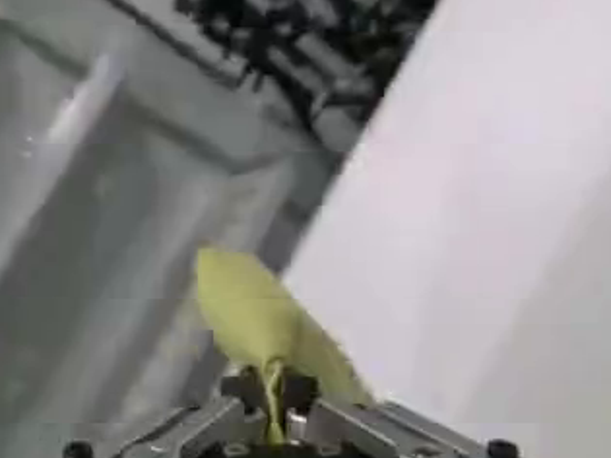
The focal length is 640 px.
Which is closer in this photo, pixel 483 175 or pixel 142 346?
pixel 483 175

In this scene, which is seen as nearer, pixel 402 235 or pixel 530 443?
pixel 530 443

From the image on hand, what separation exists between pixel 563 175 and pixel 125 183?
1.15m

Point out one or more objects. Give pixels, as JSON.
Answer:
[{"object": "green fabric", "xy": [264, 328]}]

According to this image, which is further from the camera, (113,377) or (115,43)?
(113,377)

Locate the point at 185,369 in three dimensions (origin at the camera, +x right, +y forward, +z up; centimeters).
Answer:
(-20.8, 108.3, -24.1)

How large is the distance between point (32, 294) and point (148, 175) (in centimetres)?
36.6

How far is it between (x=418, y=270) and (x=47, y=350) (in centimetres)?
108.8

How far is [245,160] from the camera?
52.23 inches

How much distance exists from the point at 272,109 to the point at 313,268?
1.546 feet

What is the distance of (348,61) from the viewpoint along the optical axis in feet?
4.08

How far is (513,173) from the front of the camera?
0.46 meters

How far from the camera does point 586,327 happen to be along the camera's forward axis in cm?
32.8

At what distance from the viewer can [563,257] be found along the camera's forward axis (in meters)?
0.37

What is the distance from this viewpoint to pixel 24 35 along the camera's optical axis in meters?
1.31

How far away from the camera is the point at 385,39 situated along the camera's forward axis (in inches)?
52.69

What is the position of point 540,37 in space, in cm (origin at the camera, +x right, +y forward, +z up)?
(18.3, 52.9, 15.1)

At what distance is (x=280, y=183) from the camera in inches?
45.30
